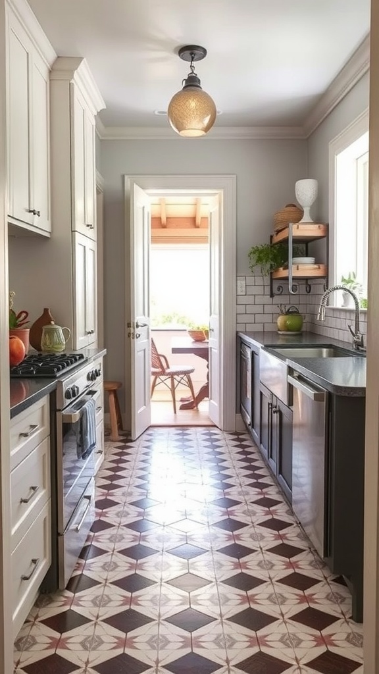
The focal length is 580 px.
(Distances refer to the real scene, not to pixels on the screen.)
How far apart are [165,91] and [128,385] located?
2.44 metres

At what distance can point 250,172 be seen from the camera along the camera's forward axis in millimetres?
5168

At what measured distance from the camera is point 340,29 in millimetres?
3201

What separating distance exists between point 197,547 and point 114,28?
277cm

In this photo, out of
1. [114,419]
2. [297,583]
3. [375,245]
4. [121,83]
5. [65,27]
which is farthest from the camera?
[114,419]

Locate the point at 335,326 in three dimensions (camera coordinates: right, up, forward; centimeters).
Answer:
(104, 7, 417)

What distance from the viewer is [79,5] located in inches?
116

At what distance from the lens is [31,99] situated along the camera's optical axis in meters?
3.03

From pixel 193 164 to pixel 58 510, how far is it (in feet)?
12.0

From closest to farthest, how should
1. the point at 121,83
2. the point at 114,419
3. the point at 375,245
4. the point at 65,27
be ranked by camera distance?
the point at 375,245, the point at 65,27, the point at 121,83, the point at 114,419

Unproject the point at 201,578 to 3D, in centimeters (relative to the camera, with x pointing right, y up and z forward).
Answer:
(5, -103, 247)

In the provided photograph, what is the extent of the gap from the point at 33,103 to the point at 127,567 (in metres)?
2.37

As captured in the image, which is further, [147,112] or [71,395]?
[147,112]

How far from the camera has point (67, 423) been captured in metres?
2.33

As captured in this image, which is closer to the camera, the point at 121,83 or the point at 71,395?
the point at 71,395

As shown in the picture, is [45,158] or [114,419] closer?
[45,158]

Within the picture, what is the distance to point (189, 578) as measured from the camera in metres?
2.48

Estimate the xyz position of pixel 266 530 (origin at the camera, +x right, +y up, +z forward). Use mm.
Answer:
(397, -999, 3014)

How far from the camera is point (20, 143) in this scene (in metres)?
2.83

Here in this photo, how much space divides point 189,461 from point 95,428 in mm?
1465

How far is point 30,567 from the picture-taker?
1979 mm

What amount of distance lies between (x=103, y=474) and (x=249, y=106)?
297cm

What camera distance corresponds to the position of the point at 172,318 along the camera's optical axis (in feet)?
27.3
